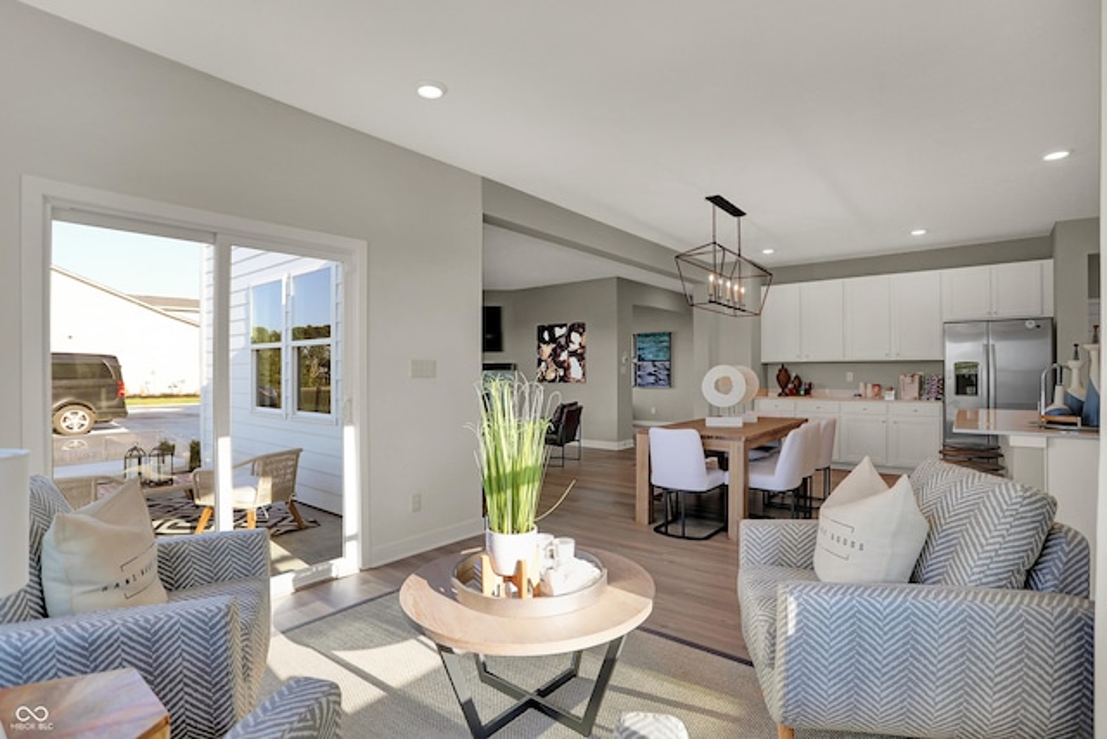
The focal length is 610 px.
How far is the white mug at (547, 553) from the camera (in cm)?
195.0
